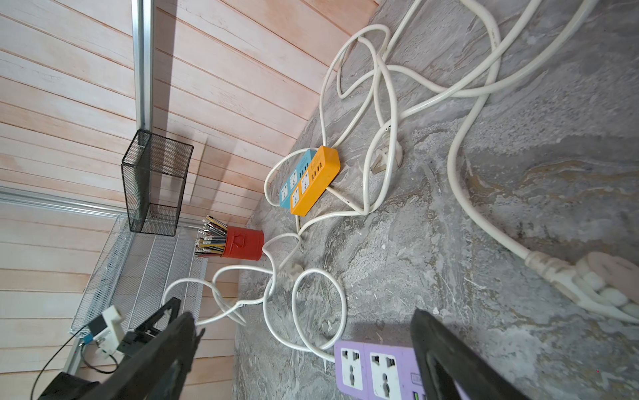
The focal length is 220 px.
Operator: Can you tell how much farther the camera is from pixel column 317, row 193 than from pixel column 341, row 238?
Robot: 6.6cm
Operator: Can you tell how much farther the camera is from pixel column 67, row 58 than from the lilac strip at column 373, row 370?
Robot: 24.1cm
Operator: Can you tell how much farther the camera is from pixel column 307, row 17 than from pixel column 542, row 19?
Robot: 27.5cm
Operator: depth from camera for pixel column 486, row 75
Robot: 21.4cm
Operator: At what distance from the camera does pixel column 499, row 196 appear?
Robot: 18.8cm
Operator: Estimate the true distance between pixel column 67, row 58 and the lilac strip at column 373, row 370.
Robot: 76.6cm
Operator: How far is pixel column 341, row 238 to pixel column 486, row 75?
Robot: 26.0cm
